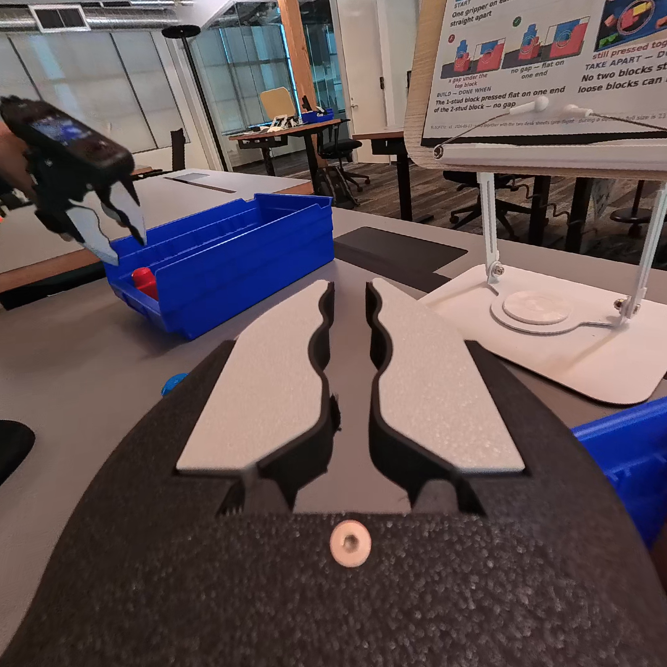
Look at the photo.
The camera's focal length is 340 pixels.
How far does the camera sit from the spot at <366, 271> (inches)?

20.2 inches.

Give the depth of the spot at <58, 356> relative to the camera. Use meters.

0.464 meters.

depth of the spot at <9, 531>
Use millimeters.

266 millimeters.

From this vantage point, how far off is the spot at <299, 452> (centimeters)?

7.1 centimeters.

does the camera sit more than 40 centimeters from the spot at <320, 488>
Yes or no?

No.

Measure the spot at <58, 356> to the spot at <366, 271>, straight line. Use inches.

16.9 inches.

